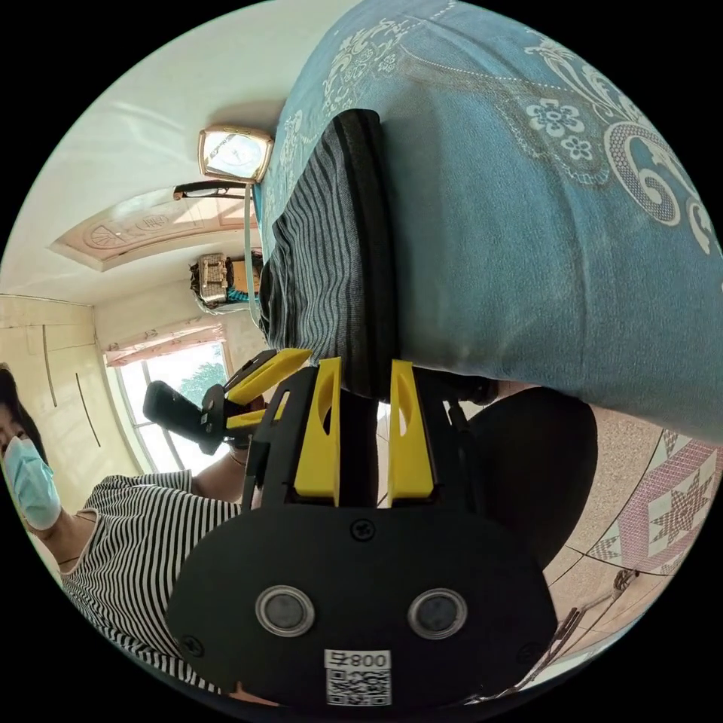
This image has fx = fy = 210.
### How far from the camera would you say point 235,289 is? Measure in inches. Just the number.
89.6

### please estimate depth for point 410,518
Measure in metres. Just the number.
0.047

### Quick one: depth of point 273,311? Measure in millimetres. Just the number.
639

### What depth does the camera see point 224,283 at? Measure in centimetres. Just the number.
206.7

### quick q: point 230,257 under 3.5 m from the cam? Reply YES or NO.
YES.

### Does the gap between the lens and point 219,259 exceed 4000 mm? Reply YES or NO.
NO.

